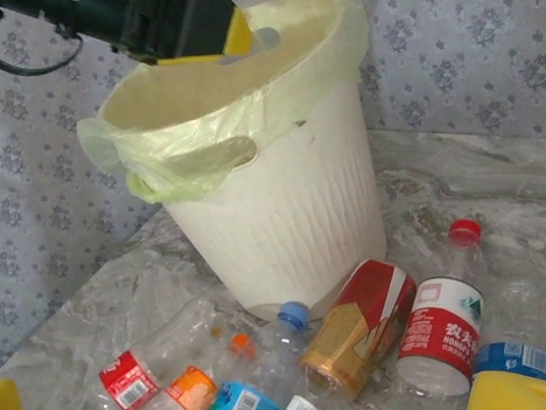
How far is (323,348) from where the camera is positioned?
0.437 m

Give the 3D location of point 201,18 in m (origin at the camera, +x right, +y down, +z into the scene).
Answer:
(-0.051, -0.131, 0.322)

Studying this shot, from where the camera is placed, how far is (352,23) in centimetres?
40.3

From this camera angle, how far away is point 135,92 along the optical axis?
0.521m

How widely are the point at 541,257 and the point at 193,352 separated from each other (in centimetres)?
41.8

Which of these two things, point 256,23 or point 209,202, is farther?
point 256,23

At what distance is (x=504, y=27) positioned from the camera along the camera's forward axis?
583 millimetres

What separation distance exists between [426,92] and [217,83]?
32.3 cm

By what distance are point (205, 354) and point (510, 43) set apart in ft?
1.777

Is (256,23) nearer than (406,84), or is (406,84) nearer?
(256,23)

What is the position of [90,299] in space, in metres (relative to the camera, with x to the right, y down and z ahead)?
(-0.304, 0.157, 0.732)

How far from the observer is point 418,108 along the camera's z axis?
2.404ft

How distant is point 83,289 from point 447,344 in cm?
60.0

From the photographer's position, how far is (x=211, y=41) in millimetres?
331

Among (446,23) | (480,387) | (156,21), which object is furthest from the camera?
(446,23)

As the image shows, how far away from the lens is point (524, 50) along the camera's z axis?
587 mm

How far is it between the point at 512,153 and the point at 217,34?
0.486 meters

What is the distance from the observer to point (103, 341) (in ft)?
2.113

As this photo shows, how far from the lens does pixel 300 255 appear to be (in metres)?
0.471

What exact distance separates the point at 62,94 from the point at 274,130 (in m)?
0.539

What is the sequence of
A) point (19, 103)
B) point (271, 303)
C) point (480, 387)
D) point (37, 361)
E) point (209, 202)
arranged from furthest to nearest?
1. point (19, 103)
2. point (37, 361)
3. point (271, 303)
4. point (209, 202)
5. point (480, 387)

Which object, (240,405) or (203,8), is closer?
(203,8)

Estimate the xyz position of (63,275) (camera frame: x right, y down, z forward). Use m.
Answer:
(-0.384, 0.128, 0.803)
